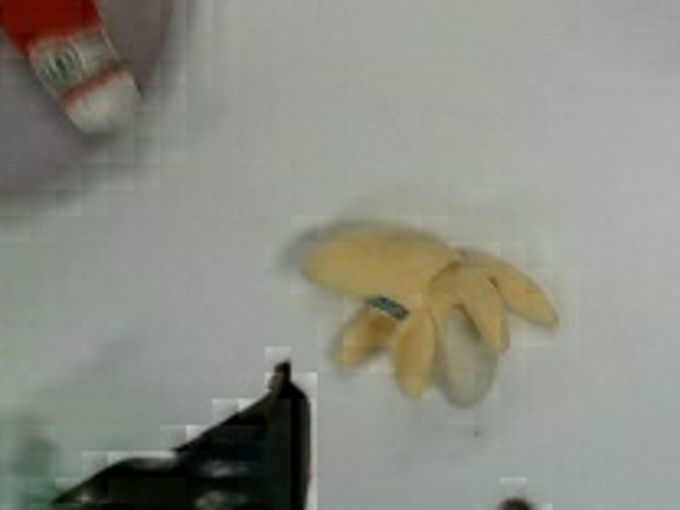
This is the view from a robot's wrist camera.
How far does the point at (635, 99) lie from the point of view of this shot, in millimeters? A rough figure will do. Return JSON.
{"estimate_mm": 511}
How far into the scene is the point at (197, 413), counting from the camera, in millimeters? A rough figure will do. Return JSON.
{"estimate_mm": 510}
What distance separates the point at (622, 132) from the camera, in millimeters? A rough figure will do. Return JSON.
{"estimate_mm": 511}
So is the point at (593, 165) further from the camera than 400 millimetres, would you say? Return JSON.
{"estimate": true}
